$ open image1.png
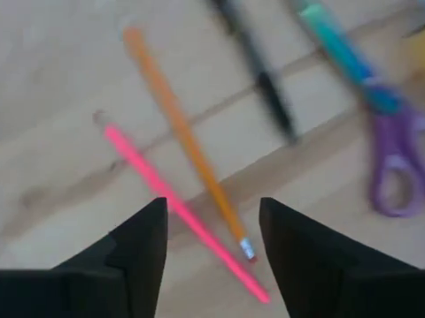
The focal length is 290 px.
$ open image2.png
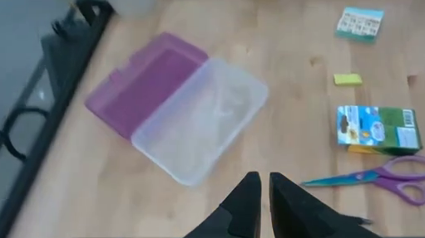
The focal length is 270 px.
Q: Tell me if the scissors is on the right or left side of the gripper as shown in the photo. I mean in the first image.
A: Right.
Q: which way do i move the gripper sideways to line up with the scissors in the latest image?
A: Right.
